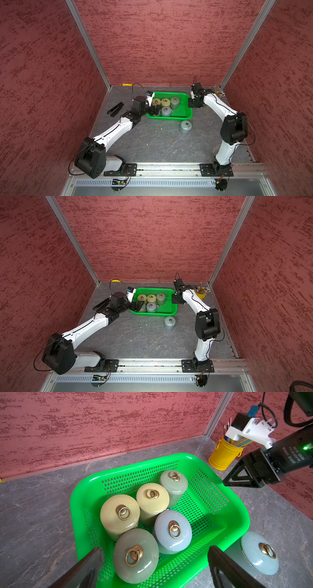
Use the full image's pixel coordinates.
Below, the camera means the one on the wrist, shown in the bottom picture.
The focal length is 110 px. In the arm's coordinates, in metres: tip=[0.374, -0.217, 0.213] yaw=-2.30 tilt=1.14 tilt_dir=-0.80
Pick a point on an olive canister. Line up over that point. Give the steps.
Olive canister: at (135, 556)
Going straight down, the gripper lands at: (144, 566)
Gap right in the image ~ -0.016 m
Gap up in the image ~ 0.012 m
Image right, in the arm's axes = (cos(yaw), sin(yaw)) = (cos(-2.30), sin(-2.30)) = (-0.666, -0.746)
Image up, in the arm's axes = (-sin(yaw), cos(yaw)) = (0.746, -0.666)
Move = gap right * image right + gap up * image up = -0.016 * (-0.666, -0.746) + 0.012 * (0.746, -0.666) = (0.020, 0.004) m
New position = tip + move = (0.374, -0.217) + (0.020, 0.004) = (0.394, -0.213) m
Length of the move = sqrt(0.020**2 + 0.004**2) = 0.02040 m
Lined up to begin with (within 0.02 m)? 0.02040 >= 0.02, so no
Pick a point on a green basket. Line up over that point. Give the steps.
Green basket: at (237, 513)
Going straight down, the gripper lands at: (144, 566)
Gap right in the image ~ 0.233 m
Gap up in the image ~ 0.109 m
Image right, in the arm's axes = (cos(yaw), sin(yaw)) = (cos(-2.30), sin(-2.30)) = (-0.666, -0.746)
Image up, in the arm's axes = (-sin(yaw), cos(yaw)) = (0.746, -0.666)
Move = gap right * image right + gap up * image up = 0.233 * (-0.666, -0.746) + 0.109 * (0.746, -0.666) = (-0.074, -0.246) m
New position = tip + move = (0.374, -0.217) + (-0.074, -0.246) = (0.300, -0.463) m
Length of the move = sqrt((-0.074)**2 + (-0.246)**2) = 0.257 m
Lined up to begin with (within 0.02 m)? 0.257 >= 0.02, so no
